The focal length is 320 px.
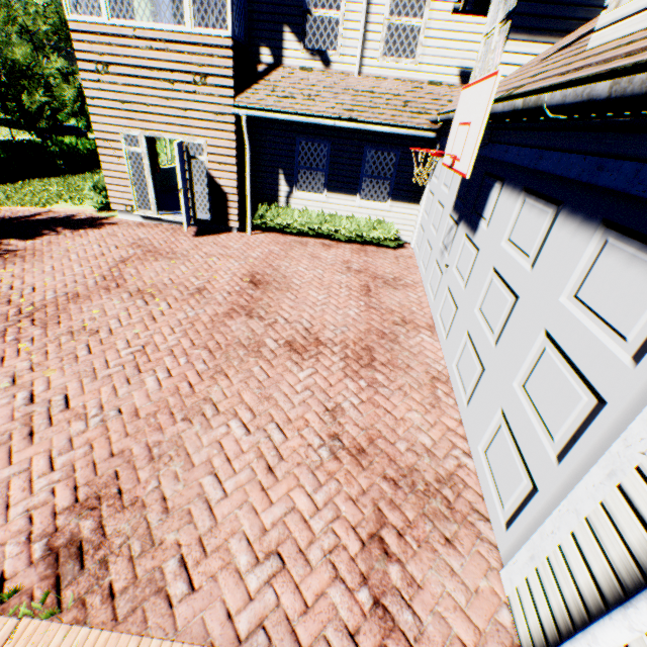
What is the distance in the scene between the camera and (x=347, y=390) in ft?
14.8

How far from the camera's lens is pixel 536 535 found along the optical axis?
234cm

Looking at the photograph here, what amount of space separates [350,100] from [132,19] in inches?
306

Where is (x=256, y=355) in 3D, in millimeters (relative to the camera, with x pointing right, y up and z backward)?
(-1044, -494, -5023)

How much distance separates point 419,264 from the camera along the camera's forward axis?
340 inches

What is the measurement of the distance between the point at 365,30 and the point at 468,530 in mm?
10501

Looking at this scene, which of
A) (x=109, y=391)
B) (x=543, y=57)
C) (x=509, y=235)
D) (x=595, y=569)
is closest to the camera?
(x=595, y=569)

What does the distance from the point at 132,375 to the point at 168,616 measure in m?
2.90

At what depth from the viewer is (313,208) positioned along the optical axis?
10430 millimetres

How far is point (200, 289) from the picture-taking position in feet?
22.0

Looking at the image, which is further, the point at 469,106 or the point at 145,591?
the point at 469,106

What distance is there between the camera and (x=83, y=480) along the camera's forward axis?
124 inches

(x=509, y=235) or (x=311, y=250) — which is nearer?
(x=509, y=235)

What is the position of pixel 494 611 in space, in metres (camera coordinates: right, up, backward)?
(1.35, -2.27, -2.55)

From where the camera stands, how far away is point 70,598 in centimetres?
240

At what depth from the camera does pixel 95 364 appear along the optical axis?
455 centimetres

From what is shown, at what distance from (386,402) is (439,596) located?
2.11m

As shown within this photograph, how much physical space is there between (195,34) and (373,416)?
9.49 meters

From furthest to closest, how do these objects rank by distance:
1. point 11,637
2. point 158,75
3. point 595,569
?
point 158,75
point 11,637
point 595,569

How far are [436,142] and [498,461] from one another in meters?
8.60

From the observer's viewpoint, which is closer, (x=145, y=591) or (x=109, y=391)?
(x=145, y=591)

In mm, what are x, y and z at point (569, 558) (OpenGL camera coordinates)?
(1526, -1457, -2006)

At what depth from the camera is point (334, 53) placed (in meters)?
8.36
